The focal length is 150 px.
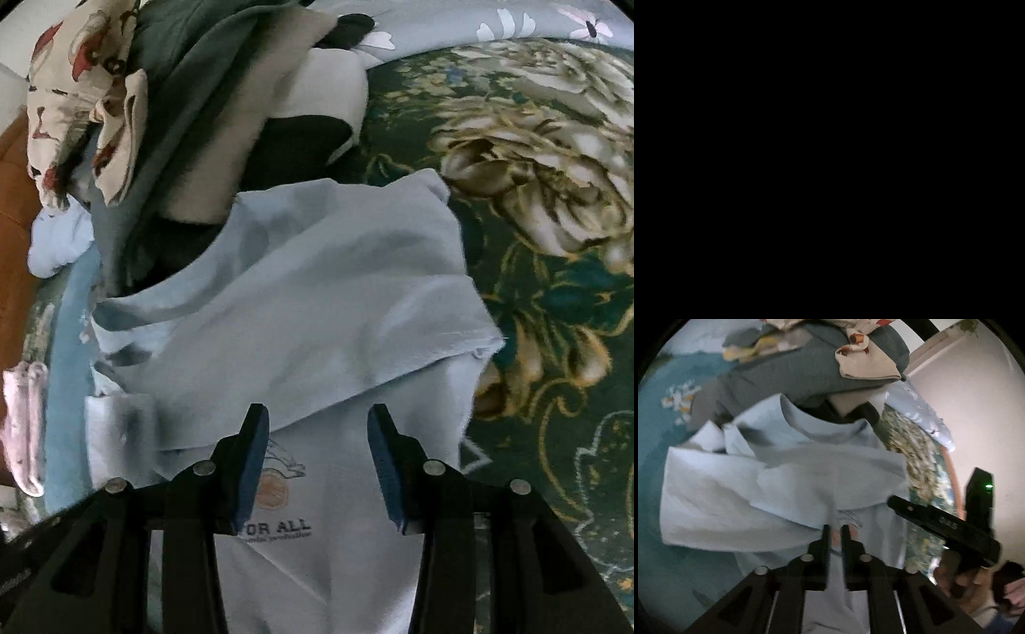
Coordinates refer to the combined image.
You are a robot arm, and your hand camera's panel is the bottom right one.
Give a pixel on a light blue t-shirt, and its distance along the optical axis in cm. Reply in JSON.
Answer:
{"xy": [788, 484], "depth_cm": 16.1}

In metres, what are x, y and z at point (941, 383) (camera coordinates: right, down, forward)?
(1.481, -1.435, 1.260)

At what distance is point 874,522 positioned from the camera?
222mm

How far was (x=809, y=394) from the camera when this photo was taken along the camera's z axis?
161mm

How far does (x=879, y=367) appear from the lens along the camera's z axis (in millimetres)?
159

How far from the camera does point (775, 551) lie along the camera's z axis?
14.4cm

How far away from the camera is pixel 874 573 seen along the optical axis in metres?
0.066

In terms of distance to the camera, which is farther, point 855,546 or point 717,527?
point 717,527

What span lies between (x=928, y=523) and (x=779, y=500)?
165mm

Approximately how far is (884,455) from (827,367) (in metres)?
0.179

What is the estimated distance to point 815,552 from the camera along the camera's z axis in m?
0.087

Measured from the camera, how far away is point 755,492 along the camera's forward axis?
5.92 inches

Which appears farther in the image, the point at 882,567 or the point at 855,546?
the point at 855,546

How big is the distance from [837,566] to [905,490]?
0.612ft

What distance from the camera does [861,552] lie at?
8.6cm

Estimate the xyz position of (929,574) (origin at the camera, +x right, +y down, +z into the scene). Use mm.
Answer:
(265, 240, 293)

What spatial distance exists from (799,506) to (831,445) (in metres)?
0.106

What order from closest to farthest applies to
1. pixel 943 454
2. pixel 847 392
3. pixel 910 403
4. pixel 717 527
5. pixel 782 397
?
pixel 717 527 < pixel 782 397 < pixel 847 392 < pixel 910 403 < pixel 943 454
